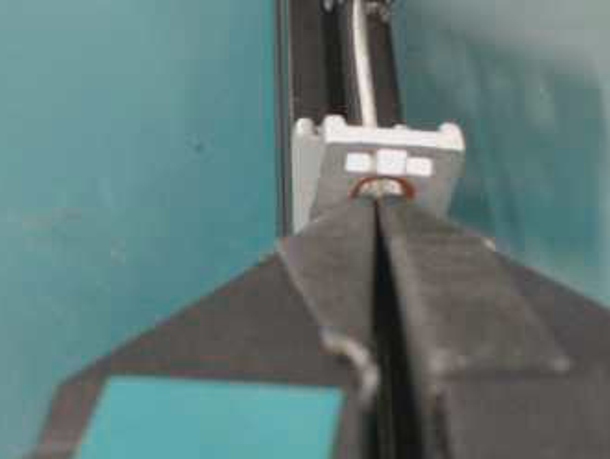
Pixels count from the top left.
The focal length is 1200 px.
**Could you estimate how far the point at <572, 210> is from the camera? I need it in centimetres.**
Maybe 24.3cm.

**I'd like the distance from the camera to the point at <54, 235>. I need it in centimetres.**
21.7cm, roughly.

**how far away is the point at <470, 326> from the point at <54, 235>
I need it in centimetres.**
They're about 13.4cm apart.

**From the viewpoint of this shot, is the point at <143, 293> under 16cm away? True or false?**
False

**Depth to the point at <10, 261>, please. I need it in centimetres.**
Roughly 21.2cm from the viewpoint.

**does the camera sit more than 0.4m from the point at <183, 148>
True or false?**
False

